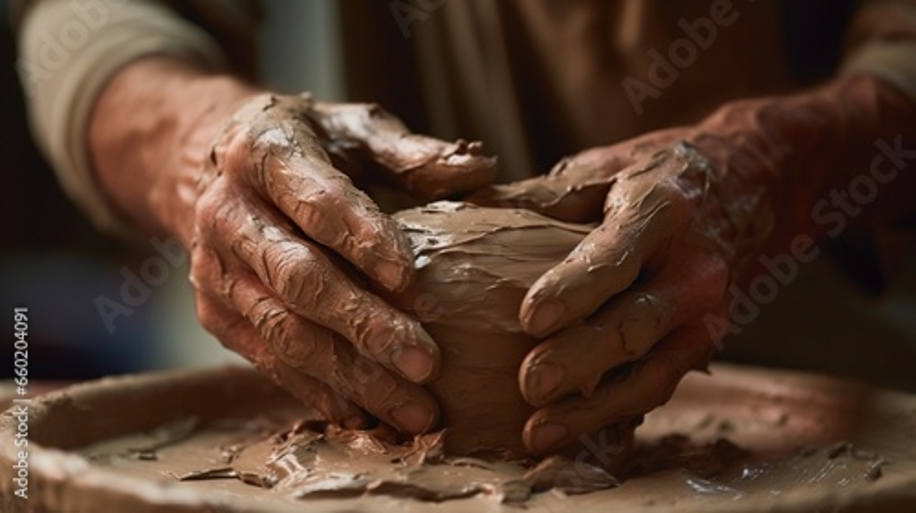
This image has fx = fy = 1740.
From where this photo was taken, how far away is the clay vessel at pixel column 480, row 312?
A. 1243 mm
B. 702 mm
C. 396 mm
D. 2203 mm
B
